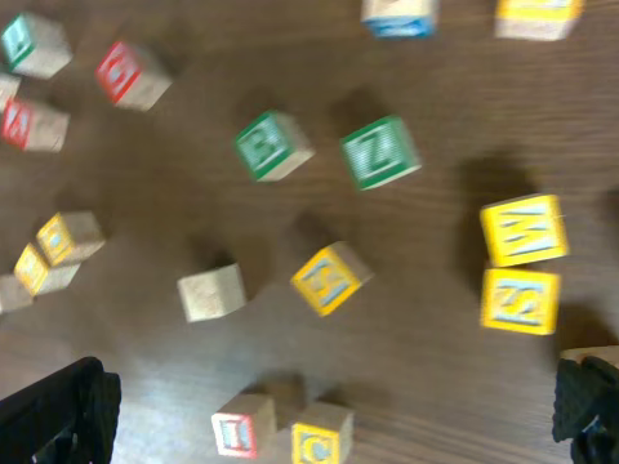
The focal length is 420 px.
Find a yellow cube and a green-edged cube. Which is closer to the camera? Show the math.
Yellow cube: pixel (522, 226), depth ≈ 20.0 cm
Green-edged cube: pixel (274, 147), depth ≈ 24.3 cm
Comparison: 20.0 < 24.3
Closer to the camera: yellow cube
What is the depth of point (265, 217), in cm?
28.6
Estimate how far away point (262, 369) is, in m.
0.303
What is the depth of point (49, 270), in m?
0.332
